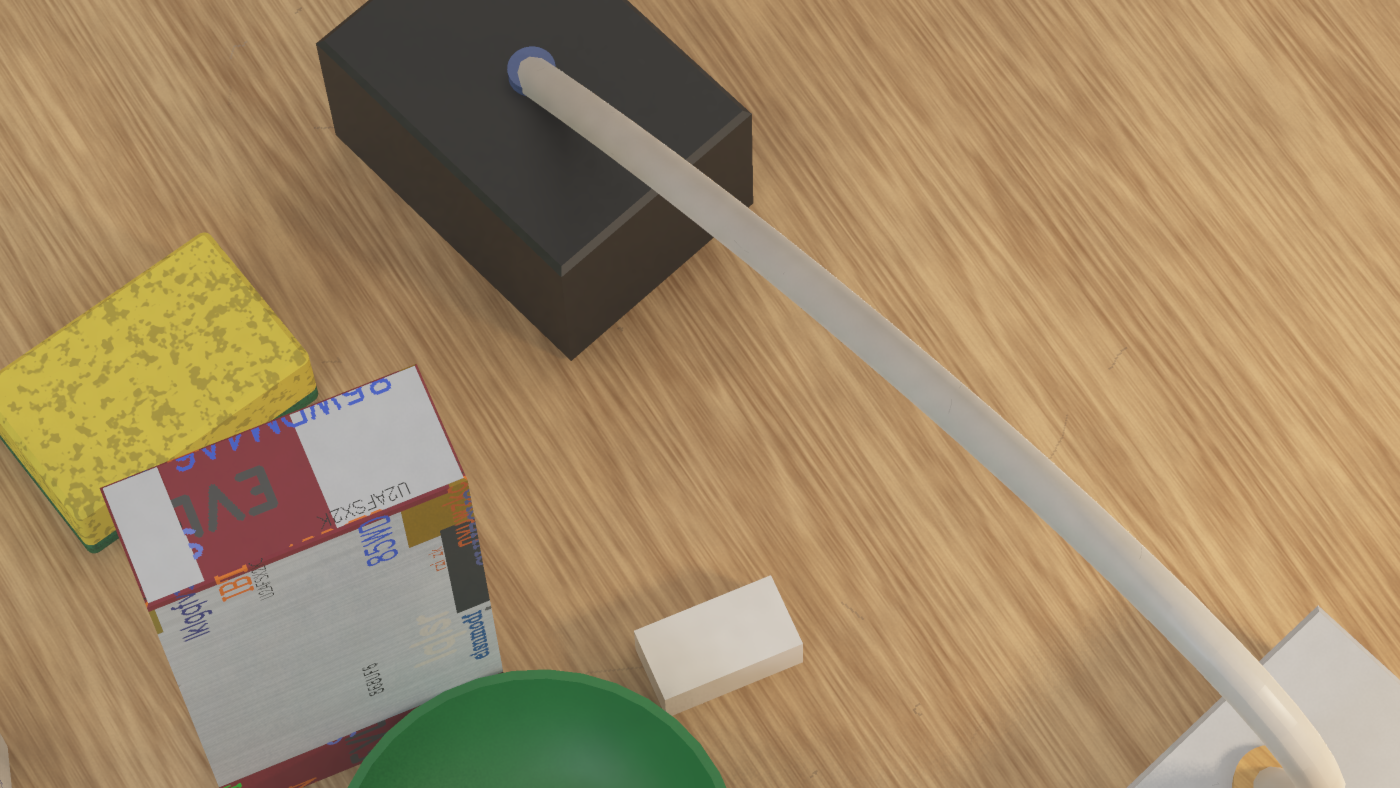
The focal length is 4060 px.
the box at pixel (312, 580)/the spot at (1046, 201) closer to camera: the box at pixel (312, 580)
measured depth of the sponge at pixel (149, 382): 1.27 m
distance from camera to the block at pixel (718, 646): 1.24 m
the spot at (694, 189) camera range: 1.17 m
